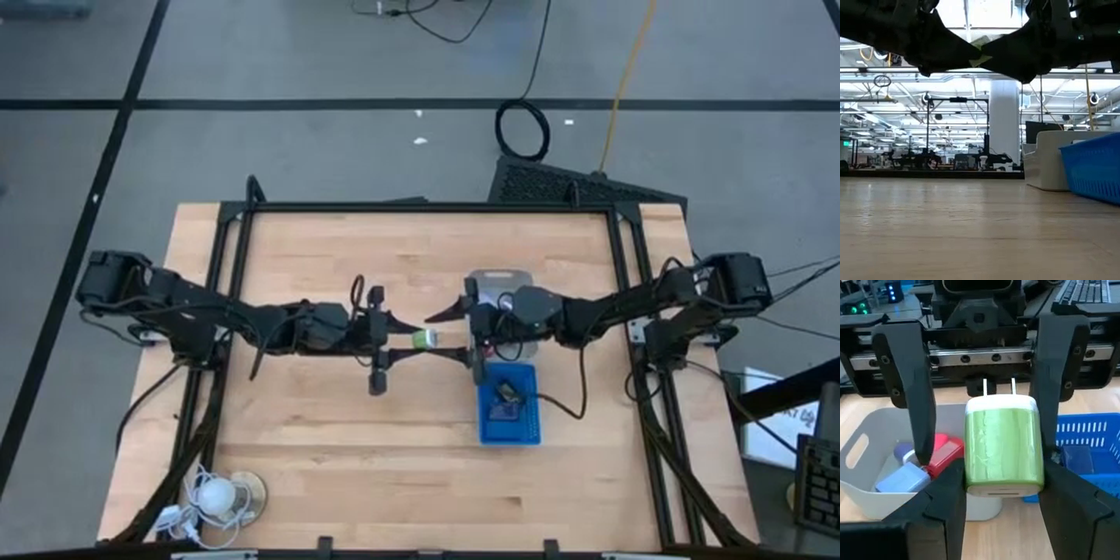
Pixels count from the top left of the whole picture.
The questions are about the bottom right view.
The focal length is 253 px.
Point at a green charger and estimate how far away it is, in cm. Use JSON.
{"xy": [1003, 448], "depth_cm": 8.9}
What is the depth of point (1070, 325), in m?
0.133
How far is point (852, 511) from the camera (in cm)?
32.2
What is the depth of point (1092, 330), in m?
0.158
